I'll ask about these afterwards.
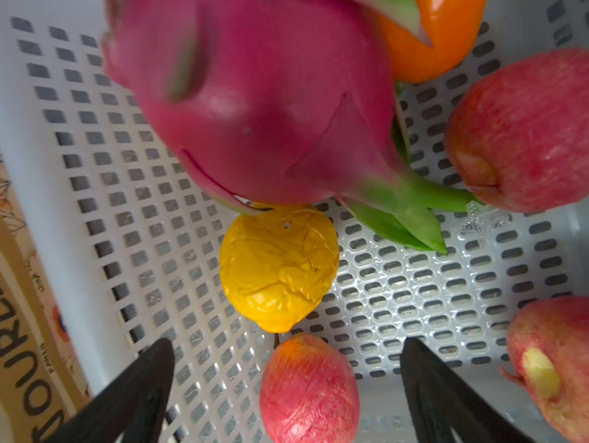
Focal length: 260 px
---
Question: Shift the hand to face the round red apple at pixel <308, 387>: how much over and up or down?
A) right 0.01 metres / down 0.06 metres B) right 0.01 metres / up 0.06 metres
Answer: A)

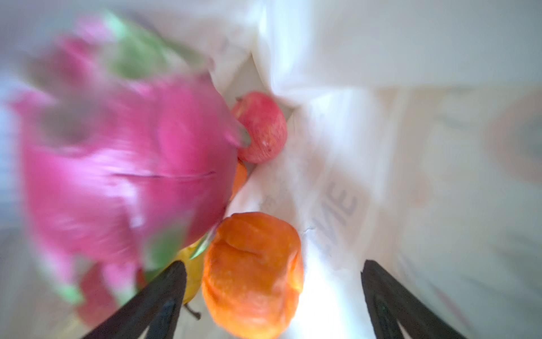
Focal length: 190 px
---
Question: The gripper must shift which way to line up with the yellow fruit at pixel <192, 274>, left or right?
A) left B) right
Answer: A)

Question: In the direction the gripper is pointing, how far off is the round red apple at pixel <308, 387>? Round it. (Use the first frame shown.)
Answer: 0.02 metres

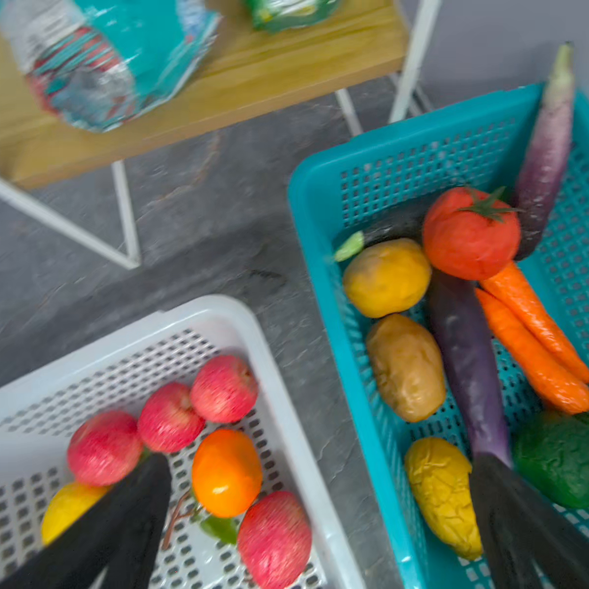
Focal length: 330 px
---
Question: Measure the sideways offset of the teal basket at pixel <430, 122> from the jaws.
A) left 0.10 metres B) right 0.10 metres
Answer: B)

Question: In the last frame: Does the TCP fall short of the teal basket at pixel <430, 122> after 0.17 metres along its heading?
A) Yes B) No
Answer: A)

